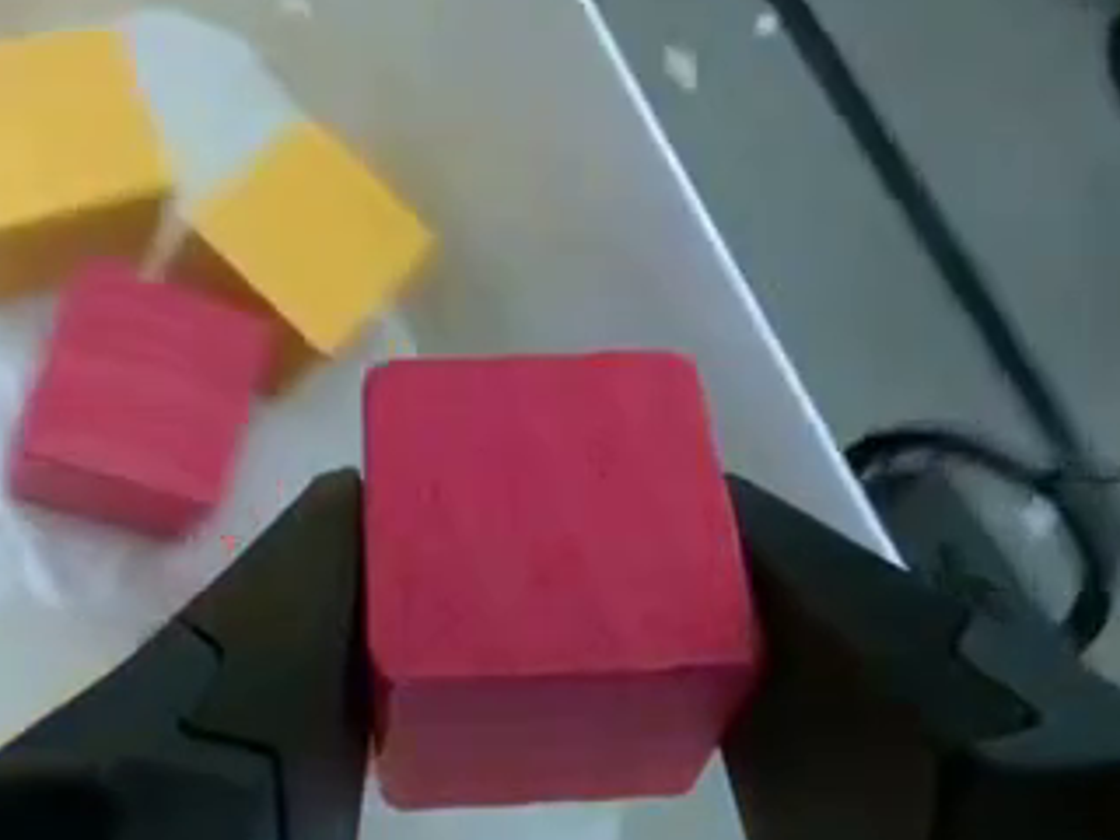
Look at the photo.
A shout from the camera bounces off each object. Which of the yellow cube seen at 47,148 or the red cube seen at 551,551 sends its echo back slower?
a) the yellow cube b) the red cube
a
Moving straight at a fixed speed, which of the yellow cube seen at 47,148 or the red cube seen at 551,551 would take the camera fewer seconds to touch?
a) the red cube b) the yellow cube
a
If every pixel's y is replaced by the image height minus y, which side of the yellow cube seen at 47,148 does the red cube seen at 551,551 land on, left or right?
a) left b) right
b
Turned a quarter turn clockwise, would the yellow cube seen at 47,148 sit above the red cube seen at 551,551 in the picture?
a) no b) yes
b
